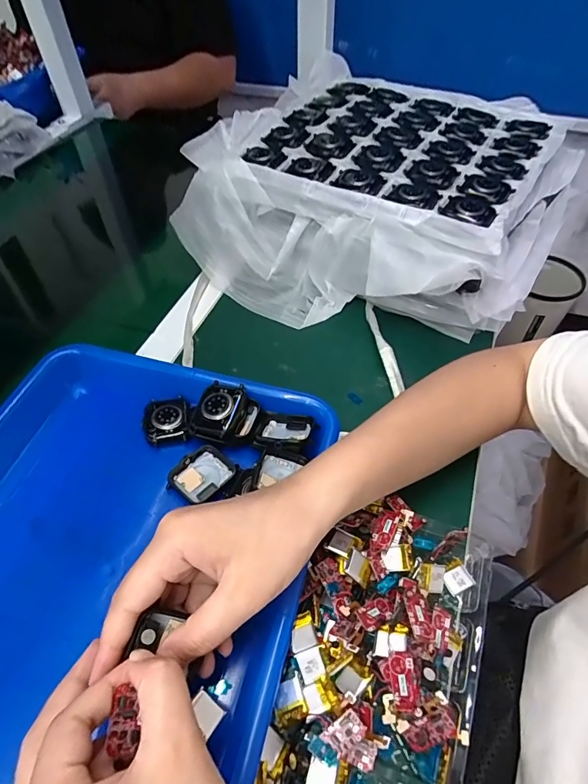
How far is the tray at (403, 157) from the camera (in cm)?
43.5
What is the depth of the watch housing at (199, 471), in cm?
31.7
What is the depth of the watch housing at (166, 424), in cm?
34.1
